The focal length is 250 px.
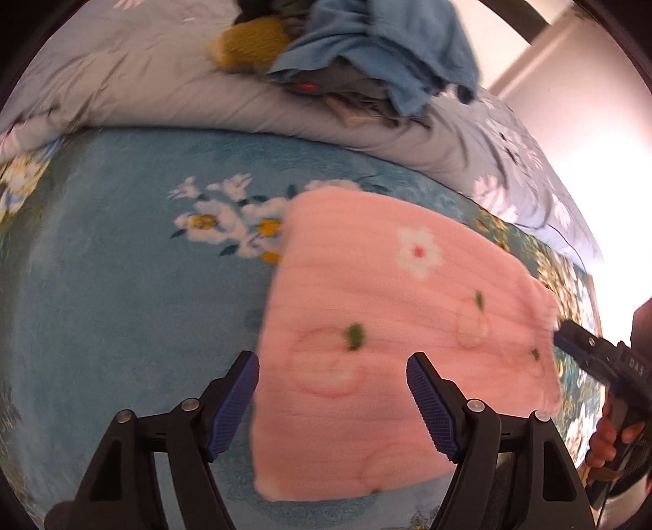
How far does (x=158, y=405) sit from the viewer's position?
0.15 meters

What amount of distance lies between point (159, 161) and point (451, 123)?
45.9 centimetres

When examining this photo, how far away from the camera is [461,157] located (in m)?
0.33

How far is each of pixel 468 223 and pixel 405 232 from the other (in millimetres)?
252

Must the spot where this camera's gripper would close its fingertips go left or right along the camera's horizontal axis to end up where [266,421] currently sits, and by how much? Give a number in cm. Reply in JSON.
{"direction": "left", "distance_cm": 3.5}

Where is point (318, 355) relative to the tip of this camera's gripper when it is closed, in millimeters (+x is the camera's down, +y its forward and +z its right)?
(3, 5, -6)

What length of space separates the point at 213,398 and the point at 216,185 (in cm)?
22.7

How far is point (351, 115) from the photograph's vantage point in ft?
0.83

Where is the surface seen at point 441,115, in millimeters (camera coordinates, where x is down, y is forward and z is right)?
(-308, 340, 201)

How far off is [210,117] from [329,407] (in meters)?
0.32

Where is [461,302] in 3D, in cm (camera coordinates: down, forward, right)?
(1.2, 16.6, 9.7)

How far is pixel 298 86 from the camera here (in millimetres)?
213

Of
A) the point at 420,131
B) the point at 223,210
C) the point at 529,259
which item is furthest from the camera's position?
the point at 529,259

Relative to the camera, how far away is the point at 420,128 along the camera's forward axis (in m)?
0.30

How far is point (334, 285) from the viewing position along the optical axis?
0.15 meters

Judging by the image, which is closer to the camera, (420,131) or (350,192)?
(350,192)

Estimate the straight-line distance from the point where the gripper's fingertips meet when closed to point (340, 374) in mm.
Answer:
16

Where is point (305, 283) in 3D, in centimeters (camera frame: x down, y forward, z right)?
(-0.2, 14.6, -1.4)

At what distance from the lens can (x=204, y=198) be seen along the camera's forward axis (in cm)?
22.2

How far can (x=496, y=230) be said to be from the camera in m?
0.37

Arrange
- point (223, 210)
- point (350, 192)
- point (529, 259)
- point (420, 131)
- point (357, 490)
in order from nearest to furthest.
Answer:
point (357, 490) → point (350, 192) → point (223, 210) → point (420, 131) → point (529, 259)

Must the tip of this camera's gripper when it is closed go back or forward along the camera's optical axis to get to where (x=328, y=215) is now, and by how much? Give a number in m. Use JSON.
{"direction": "forward", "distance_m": 0.028}

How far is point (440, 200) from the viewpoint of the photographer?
1.085ft

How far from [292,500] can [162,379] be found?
0.447ft

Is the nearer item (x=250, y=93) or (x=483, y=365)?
(x=483, y=365)

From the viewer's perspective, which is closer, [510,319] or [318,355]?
[318,355]

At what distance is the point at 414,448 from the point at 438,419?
7.4cm
